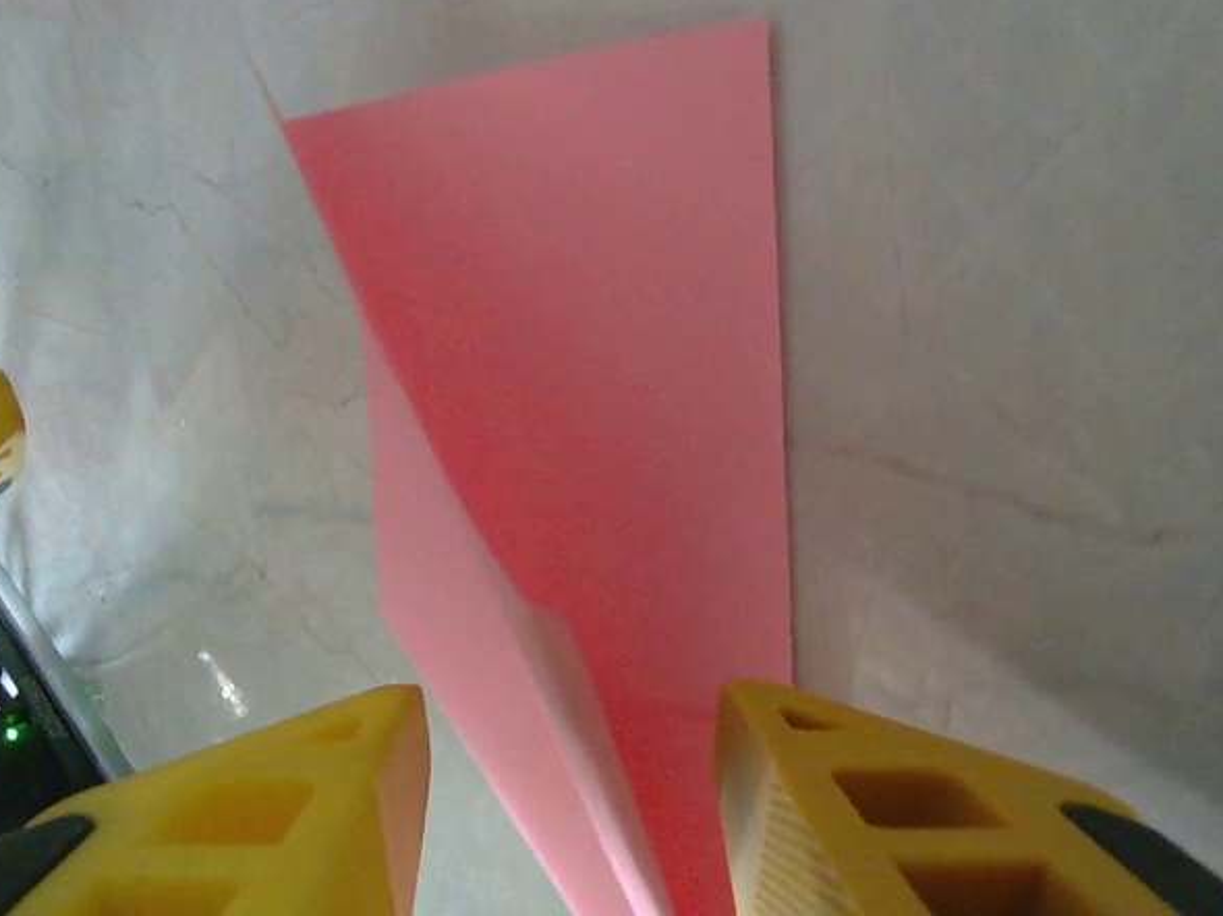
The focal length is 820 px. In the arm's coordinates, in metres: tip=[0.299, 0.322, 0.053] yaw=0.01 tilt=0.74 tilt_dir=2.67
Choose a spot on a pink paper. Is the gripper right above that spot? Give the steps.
Pink paper: pixel (554, 231)
Spot straight below the gripper: (738, 620)
Offset right in the picture ≈ -0.033 m
Offset up in the picture ≈ 0.060 m
Picture right, in the arm's axes = (cos(yaw), sin(yaw)) = (cos(0.01), sin(0.01)) = (1.000, 0.010)
Picture up, in the arm's axes = (-sin(yaw), cos(yaw)) = (-0.010, 1.000)
Move = offset right × picture right + offset up × picture up = -0.033 × (1.000, 0.010) + 0.060 × (-0.010, 1.000) = (-0.034, 0.060) m
Goal = tip + move = (0.299, 0.322) + (-0.034, 0.060) = (0.265, 0.382) m
Length of the move = √((-0.034)² + 0.060²) = 0.069 m
Lined up (within 0.02 m)? 0.069 ≥ 0.02, so no
